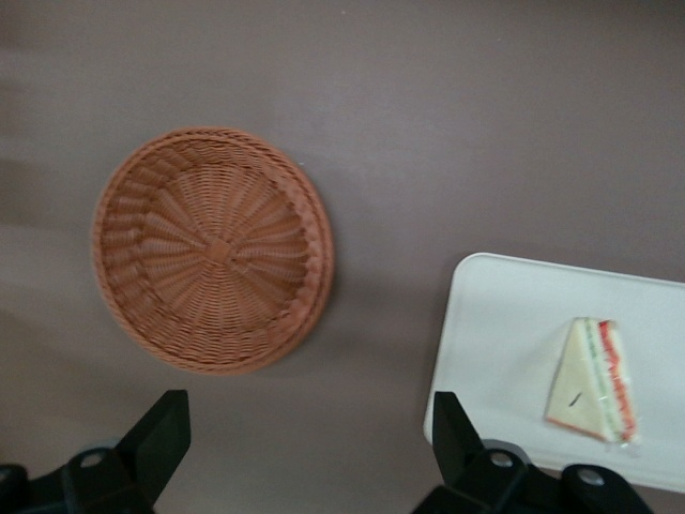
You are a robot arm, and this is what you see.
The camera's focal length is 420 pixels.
1. Could you estimate how far the basket at 214,246 is from the camera? Measure in centimetres. A rough figure will do. Say it as you would aloud.
fifty-two centimetres
2. Find the depth of the point at 58,450. Measure in centimetres. A rough figure will do. Say it as you would aloud.
sixty centimetres
3. Quick one: depth of the point at 202,118? Measure in centimetres. A rough figure will do. Say it as you would aloud.
fifty-two centimetres
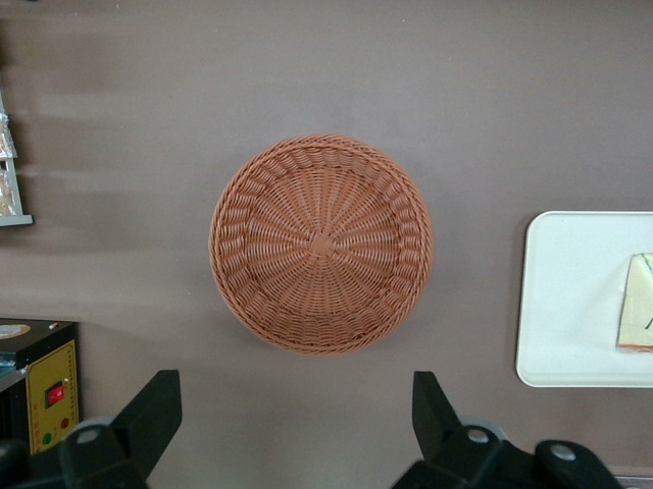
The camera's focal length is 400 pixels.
4. Could you estimate how far the point at 55,328 is from the camera? Measure in centimetres. A rough figure will do. Say it as you would aloud.
fifty-six centimetres
5. Find the depth of the sandwich at 637,318. Measure in centimetres. A rough figure will do. Say it as you would aloud.
fifty-eight centimetres
6. Quick one: depth of the tray at 572,295? Measure in centimetres. A rough figure will do. Say it as you would aloud.
fifty-eight centimetres
